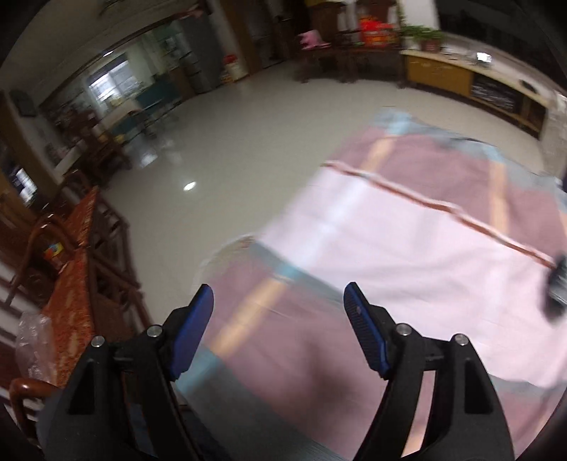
Find the real distance, not the image one, between the spot at (284, 147) and the cloth at (390, 248). A rough figure will do. They're about 4 ft apart.
Tell me which of the cloth at (390, 248) and the spot at (132, 171) sits nearer to the lens. Pretty sure it's the cloth at (390, 248).
What's the as-the-crow-flies distance from the spot at (162, 139) to the spot at (268, 189)? A rough figure will do. roughly 7 ft
Of the two, the spot at (268, 189) and the spot at (162, 139), which one is farther back? Farther: the spot at (162, 139)
Which one is closer up, the spot at (284, 147) or the spot at (163, 120)? the spot at (284, 147)
At what distance from the camera does the spot at (243, 209) appear? A rough figure will do. It's 3 ft away.
How far apart are the spot at (163, 120) and the spot at (243, 209) in real space, point to point? A rough figure will do. About 12 ft.
Distance, the spot at (132, 171) to the spot at (338, 205)? A rough figure will do. I'd say 9 ft.
